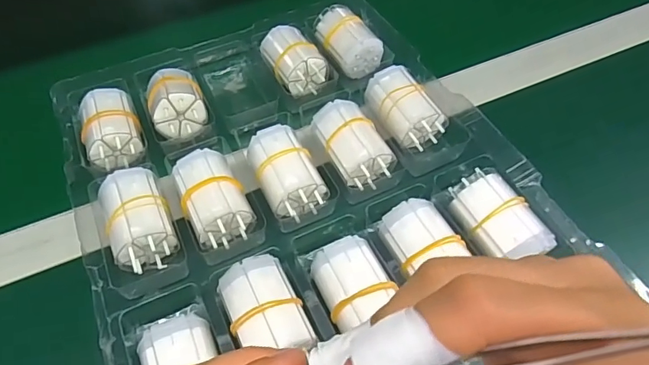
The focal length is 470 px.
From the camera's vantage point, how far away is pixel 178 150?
0.35m

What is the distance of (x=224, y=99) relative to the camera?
0.40 metres

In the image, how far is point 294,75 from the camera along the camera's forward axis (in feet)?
1.21

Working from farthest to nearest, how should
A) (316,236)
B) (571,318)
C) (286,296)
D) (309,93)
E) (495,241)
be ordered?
(309,93), (316,236), (495,241), (286,296), (571,318)

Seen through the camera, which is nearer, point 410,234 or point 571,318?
point 571,318

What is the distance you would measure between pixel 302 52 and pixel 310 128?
7.6cm

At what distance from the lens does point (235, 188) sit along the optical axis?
302mm

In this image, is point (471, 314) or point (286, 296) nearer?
point (471, 314)

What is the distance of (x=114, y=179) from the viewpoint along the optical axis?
0.964 feet

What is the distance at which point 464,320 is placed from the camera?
12.3cm

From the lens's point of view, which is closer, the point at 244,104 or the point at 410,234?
the point at 410,234

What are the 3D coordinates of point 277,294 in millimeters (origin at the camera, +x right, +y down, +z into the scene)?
(-27, 61, 261)

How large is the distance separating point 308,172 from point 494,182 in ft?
0.38

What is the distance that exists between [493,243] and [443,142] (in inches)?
3.89

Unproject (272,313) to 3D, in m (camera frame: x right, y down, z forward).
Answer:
(-0.028, 0.069, 0.251)

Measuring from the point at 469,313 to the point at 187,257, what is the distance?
21.8cm

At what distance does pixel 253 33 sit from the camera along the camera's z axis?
0.41m

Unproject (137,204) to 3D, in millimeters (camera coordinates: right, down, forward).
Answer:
(-117, 14, 285)

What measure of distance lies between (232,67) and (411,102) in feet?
0.56

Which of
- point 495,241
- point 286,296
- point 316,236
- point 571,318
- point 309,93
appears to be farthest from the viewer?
point 309,93

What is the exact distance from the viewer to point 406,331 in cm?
13.0

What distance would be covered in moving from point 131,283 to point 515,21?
89.69 inches

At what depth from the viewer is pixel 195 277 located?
0.994ft
